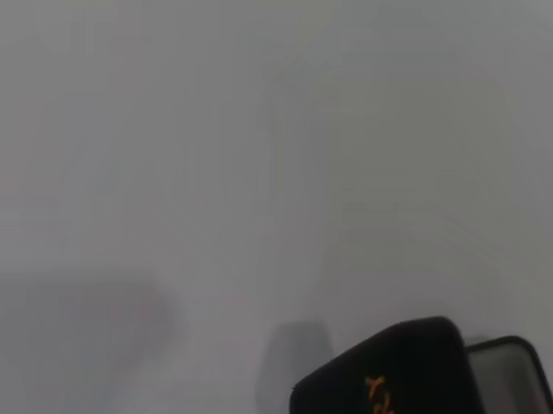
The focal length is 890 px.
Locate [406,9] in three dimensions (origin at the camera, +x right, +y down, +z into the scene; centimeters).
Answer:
(6.2, -9.5, 42.6)

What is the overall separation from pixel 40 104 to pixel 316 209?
134 mm

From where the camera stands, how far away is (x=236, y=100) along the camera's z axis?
0.41 m

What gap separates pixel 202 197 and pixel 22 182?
3.05 inches

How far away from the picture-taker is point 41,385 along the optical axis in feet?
1.20

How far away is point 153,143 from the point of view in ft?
1.32

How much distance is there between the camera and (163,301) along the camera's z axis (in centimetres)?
37.6

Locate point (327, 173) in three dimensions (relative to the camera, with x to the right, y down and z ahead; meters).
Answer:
(0.022, -0.015, 0.396)

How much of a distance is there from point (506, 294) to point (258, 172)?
0.12 metres

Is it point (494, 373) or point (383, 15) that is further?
point (383, 15)

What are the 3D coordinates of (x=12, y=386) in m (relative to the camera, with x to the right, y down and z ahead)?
(-0.103, 0.071, 0.365)

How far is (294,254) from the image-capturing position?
38.2 centimetres

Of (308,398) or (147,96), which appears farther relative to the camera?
(147,96)

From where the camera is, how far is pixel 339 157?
399 mm

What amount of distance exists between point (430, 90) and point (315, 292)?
0.11 metres

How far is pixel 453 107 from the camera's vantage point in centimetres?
40.6

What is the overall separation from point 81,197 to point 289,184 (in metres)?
0.09

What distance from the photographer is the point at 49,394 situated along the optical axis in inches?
14.31

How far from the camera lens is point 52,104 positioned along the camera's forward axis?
0.41 meters

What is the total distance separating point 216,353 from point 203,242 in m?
0.05
